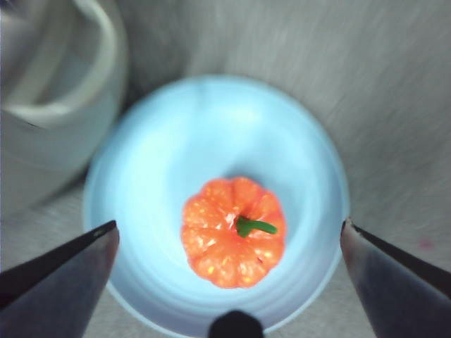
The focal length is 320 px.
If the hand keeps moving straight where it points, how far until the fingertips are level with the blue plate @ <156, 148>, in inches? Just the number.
6
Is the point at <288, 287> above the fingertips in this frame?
no
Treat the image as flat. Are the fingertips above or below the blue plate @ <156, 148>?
below
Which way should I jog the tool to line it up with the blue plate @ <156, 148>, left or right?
left
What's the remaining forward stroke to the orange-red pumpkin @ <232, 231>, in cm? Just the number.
7
